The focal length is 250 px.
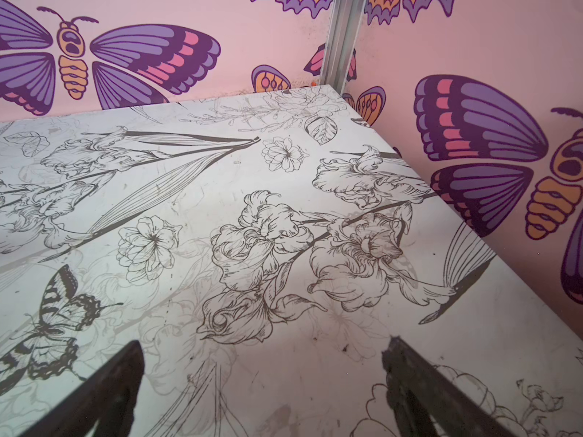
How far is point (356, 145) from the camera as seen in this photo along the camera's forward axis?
0.327m

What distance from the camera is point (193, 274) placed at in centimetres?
19.3

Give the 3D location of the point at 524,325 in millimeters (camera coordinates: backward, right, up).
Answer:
(-204, 170, -73)

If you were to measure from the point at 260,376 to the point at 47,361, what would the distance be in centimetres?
13.8

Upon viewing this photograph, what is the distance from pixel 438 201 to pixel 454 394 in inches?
9.44

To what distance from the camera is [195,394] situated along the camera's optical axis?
5.76 inches

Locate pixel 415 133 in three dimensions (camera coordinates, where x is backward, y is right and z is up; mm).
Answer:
(-344, 162, 106)

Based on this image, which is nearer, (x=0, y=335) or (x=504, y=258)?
(x=0, y=335)

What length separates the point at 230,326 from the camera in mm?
173

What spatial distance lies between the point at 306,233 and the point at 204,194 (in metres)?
0.111

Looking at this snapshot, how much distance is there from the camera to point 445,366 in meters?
0.178

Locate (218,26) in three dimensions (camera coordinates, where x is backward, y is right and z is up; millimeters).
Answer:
(-347, -108, 263)

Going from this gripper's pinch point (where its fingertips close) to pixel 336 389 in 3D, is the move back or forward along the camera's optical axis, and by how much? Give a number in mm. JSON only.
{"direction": "forward", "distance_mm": 65}

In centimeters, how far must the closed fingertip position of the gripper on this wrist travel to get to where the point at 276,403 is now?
7.8

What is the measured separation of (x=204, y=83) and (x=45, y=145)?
23.5 cm

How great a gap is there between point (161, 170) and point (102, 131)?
119 mm

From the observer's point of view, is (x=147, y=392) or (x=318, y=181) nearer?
(x=147, y=392)

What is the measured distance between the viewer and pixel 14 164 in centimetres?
24.1

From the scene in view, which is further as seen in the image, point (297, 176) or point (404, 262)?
point (297, 176)

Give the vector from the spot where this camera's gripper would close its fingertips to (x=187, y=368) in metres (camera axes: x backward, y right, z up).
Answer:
(-0.058, -0.057, -0.042)

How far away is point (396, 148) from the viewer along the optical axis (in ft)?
1.235

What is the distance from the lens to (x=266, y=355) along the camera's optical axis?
0.165 metres

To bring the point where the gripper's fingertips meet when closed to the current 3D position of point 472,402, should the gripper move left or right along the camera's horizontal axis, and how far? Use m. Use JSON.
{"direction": "right", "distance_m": 0.058}

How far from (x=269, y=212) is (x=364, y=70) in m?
0.305

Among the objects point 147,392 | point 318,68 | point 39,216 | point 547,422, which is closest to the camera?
point 147,392

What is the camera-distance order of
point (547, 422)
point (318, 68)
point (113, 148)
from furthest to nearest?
point (318, 68) > point (113, 148) > point (547, 422)

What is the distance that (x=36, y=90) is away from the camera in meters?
0.305
